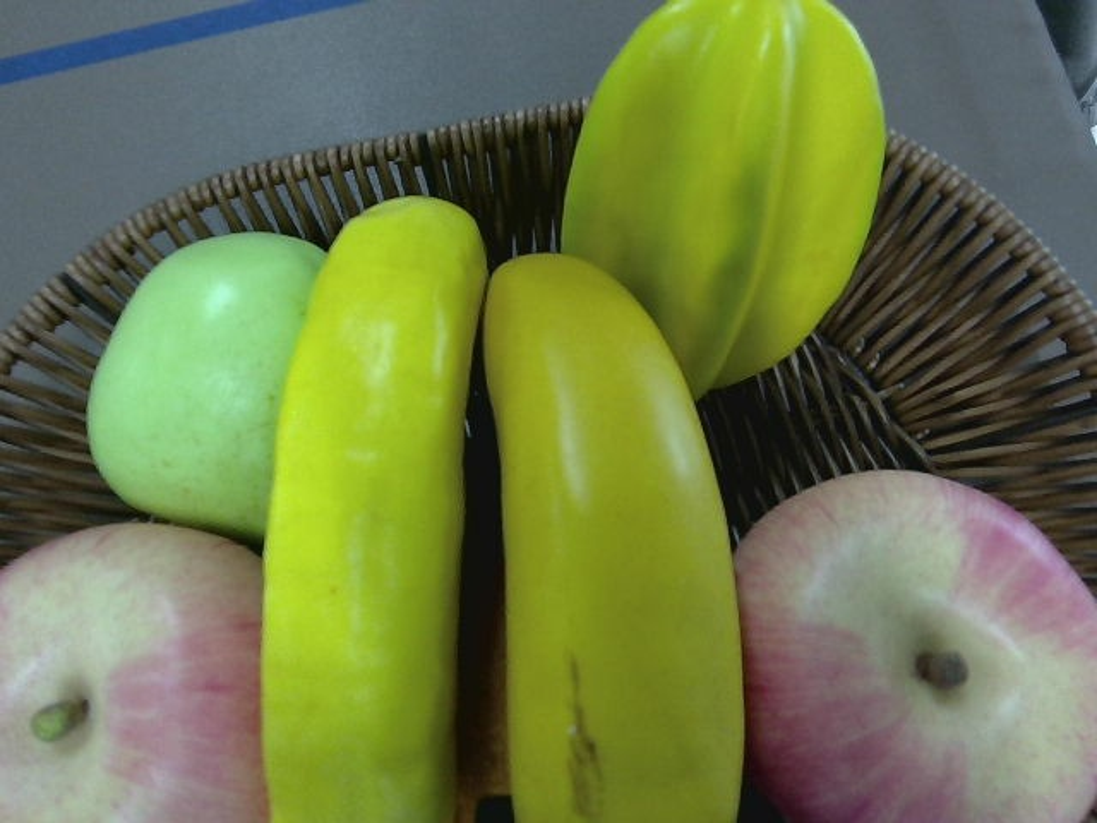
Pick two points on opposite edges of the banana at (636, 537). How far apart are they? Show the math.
True size ≈ 3.9 cm
Opposite edges: (505, 545), (727, 532)
Apparent size = √((727 - 505)² + (545 - 532)²) = 222 px
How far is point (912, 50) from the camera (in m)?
0.268
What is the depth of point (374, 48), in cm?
27.3
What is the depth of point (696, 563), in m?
0.131
